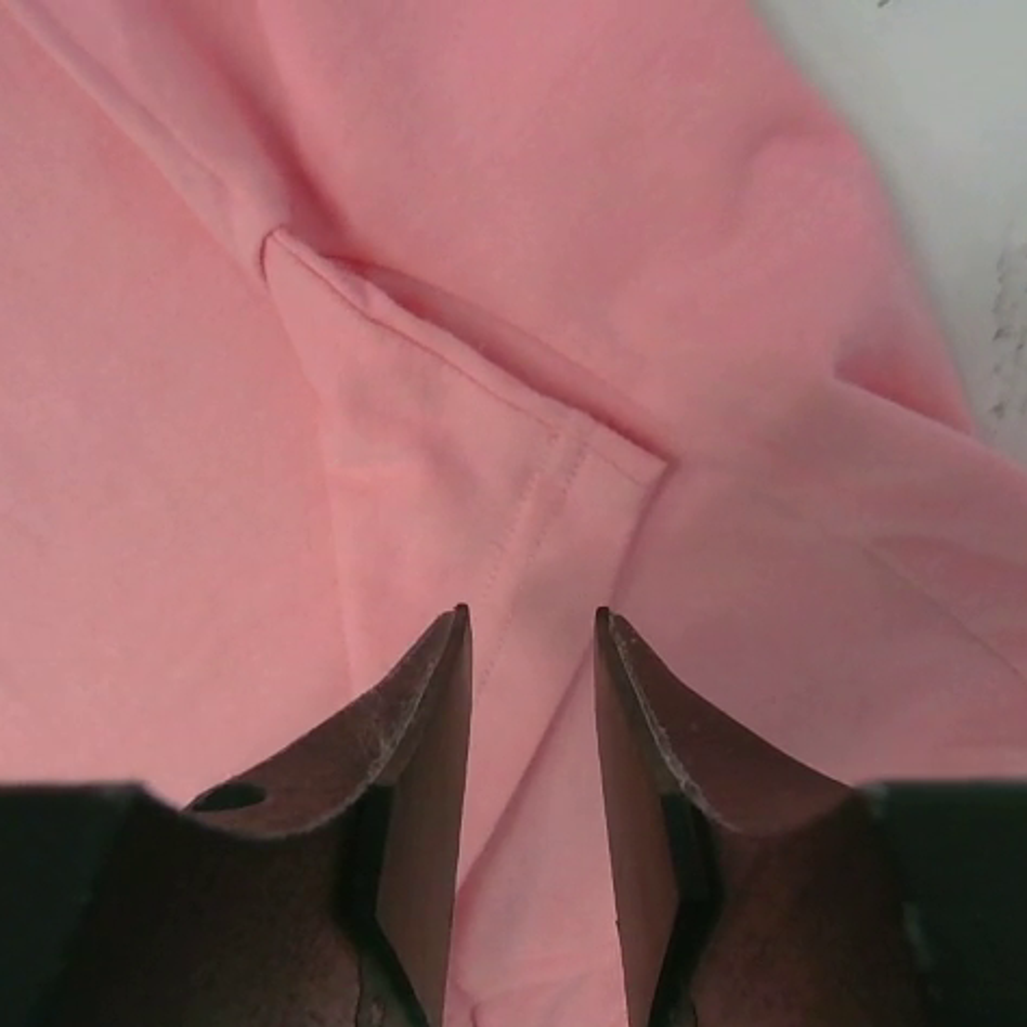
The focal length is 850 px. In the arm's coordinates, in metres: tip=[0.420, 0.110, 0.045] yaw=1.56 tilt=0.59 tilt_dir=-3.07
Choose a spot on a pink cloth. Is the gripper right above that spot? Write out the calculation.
Pink cloth: pixel (289, 326)
Spot straight below the gripper: (540, 580)
Error right in the image ≈ -0.050 m
Error up in the image ≈ 0.052 m
Image right, in the arm's axes = (cos(yaw), sin(yaw)) = (cos(1.56), sin(1.56)) = (0.011, 1.000)
Image up, in the arm's axes = (-sin(yaw), cos(yaw)) = (-1.000, 0.011)
Move = error right * image right + error up * image up = -0.050 * (0.011, 1.000) + 0.052 * (-1.000, 0.011) = (-0.053, -0.049) m
Target = tip + move = (0.420, 0.110) + (-0.053, -0.049) = (0.367, 0.061) m
Length of the move = sqrt((-0.053)^2 + (-0.049)^2) = 0.072 m
Lined up (within 0.02 m)? 0.072 >= 0.02, so no
